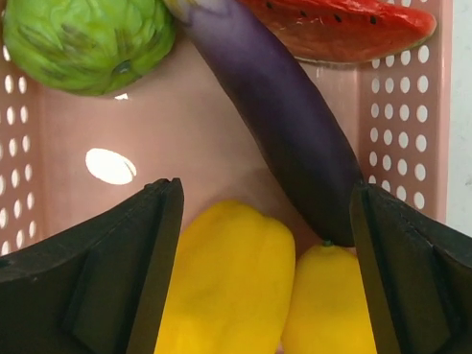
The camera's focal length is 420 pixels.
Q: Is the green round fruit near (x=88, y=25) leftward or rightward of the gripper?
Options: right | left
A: left
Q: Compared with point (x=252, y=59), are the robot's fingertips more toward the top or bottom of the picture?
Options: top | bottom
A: bottom
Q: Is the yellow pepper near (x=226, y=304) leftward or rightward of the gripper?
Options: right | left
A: left
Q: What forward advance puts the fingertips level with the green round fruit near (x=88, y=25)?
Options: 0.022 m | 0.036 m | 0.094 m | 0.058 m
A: 0.058 m
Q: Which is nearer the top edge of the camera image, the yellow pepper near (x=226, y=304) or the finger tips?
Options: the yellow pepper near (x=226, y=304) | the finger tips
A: the finger tips
